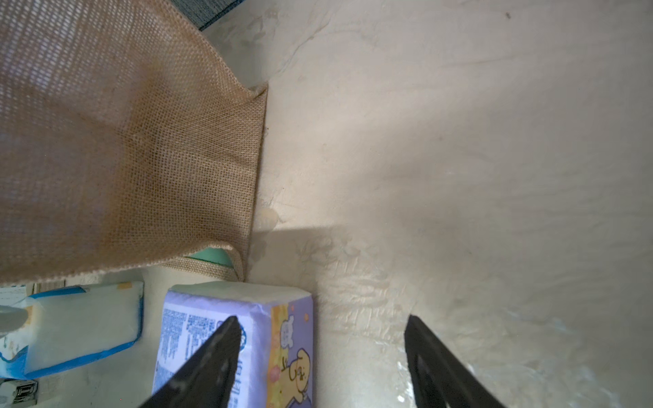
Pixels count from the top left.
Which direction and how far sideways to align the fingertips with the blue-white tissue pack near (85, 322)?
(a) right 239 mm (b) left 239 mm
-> b
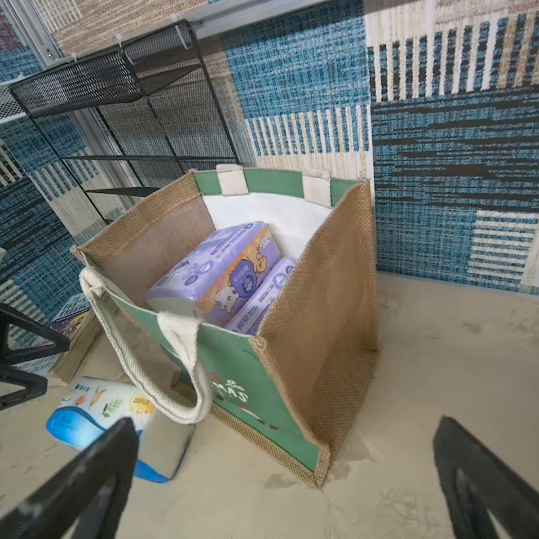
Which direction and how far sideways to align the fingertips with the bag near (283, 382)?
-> left 3 mm
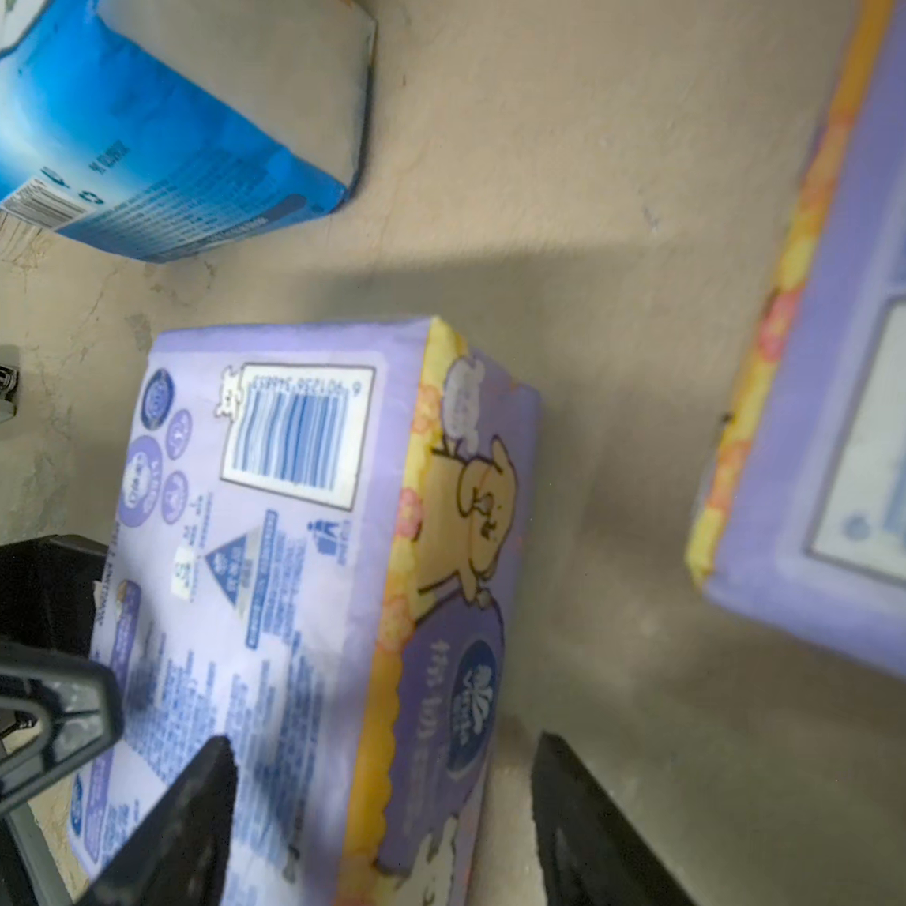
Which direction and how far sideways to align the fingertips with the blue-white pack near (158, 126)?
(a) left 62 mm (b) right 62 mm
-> a
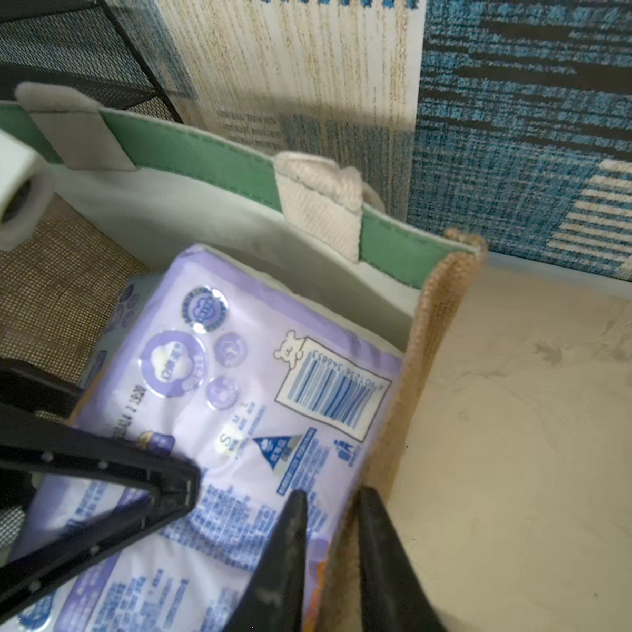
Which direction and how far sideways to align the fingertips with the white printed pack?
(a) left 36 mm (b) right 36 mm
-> a
